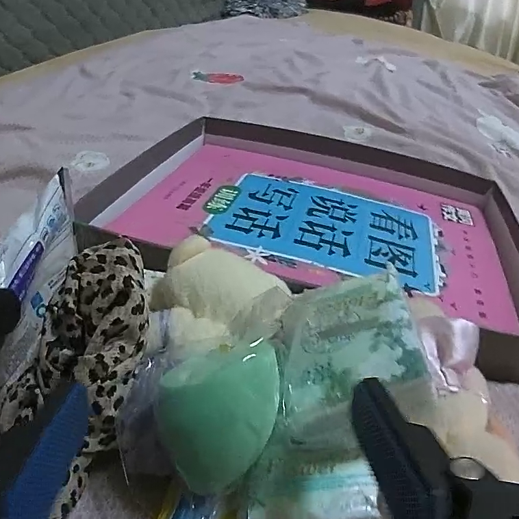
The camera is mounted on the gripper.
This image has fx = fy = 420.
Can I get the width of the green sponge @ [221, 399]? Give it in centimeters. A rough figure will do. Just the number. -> 4
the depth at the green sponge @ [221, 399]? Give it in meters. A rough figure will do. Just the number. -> 0.12
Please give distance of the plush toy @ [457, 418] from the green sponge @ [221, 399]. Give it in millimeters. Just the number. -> 90
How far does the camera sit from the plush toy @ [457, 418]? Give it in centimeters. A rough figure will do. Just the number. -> 13
